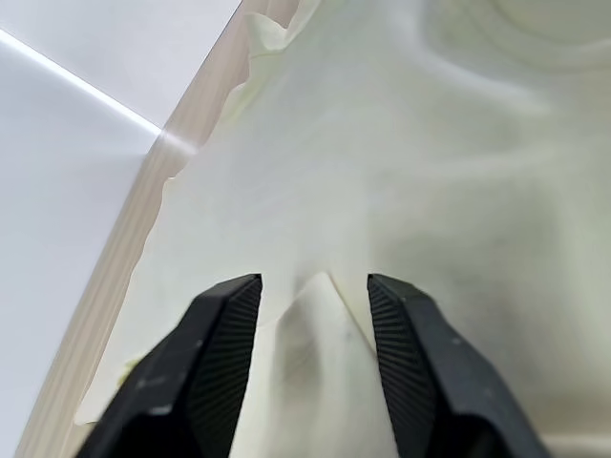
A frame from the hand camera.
From the camera, how far is pixel column 431, row 303? Roughly is fine.
Answer: about 0.07 metres
Pixel column 520, row 391 and pixel column 229, row 407: distance? Roughly is fine.
Answer: about 0.09 metres
Work out how far pixel column 582, row 49 is from pixel column 575, row 421. Roughly is fine.
Answer: about 0.14 metres
How much distance separates the camera from pixel column 229, row 407? Roughly is fine.
Answer: about 0.07 metres
Judging by depth only, is pixel column 520, row 391 nearer to the viewer than pixel column 582, row 49? (yes/no)
Answer: yes
